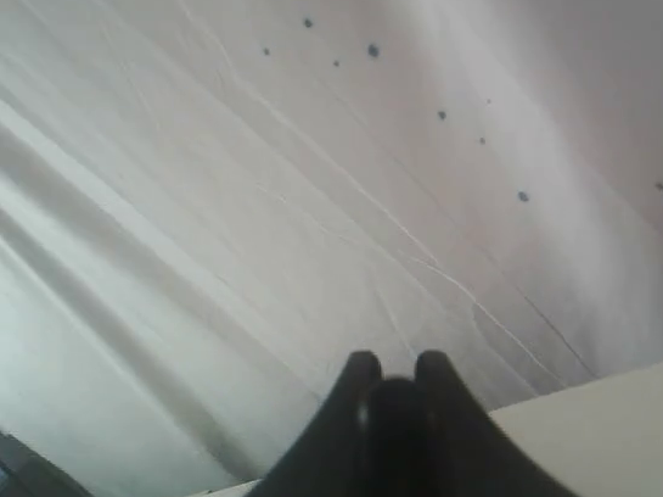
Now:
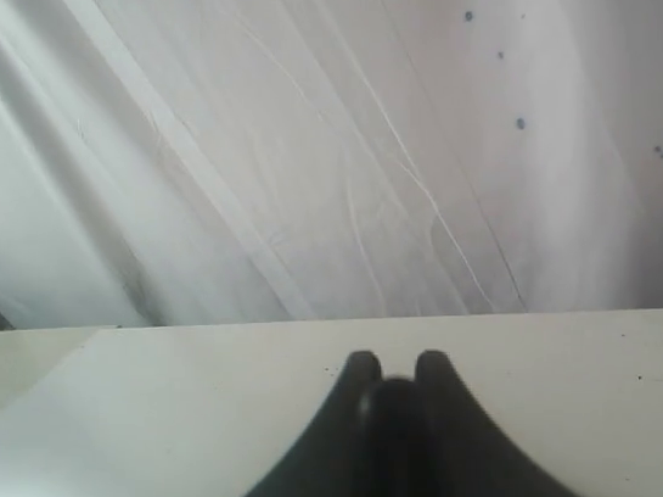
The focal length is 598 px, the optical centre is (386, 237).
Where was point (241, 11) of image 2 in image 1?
[249, 169]
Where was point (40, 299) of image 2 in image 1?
[137, 480]
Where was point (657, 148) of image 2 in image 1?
[659, 185]
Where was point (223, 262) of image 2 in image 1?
[291, 402]
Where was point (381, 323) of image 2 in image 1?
hidden
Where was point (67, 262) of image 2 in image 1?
[153, 438]
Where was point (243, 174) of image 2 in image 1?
[288, 312]
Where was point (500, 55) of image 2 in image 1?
[482, 141]
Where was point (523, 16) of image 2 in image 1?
[492, 103]
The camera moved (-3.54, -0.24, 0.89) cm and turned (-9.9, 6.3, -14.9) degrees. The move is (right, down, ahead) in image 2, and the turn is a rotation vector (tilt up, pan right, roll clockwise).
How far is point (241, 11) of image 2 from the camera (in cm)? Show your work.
In image 1: (249, 169)
Lens distortion: small
With the camera's turn undone = (249, 169) rotated by (9.9, -6.3, 14.9) degrees = (209, 13)
Parallax in x = 209 - 241 = -32 px
Pixels from centre = 209 - 386 = -177 px
Depth = (focal length * move right - pixels from centre * move ahead) / parallax = (598 * (-3.54) - (-177) * 0.89) / (-32) = (-2116.92 - (-157.53)) / (-32) = -1959.39 / (-32) = 61.2 cm
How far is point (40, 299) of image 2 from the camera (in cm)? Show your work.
In image 1: (137, 480)
Lens distortion: small
With the camera's turn undone = (137, 480) rotated by (9.9, -6.3, 14.9) degrees = (27, 298)
Parallax in x = 27 - 40 = -13 px
Pixels from centre = 27 - 386 = -359 px
Depth = (focal length * move right - pixels from centre * move ahead) / parallax = (598 * (-3.54) - (-359) * 0.89) / (-13) = (-2116.92 - (-319.51)) / (-13) = -1797.41 / (-13) = 138.3 cm
